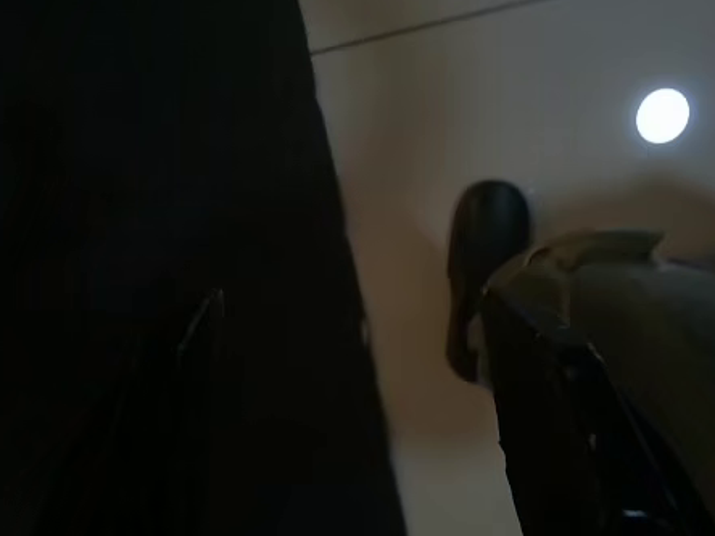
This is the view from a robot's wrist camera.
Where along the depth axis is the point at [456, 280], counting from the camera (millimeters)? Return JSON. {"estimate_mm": 606}
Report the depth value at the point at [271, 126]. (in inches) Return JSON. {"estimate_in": 22.6}
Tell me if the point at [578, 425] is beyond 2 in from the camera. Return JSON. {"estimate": true}
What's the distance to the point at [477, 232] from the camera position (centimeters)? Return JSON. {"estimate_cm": 59.0}
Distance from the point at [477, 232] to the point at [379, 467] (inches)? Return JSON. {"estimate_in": 9.9}
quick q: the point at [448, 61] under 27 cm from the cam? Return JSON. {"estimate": false}
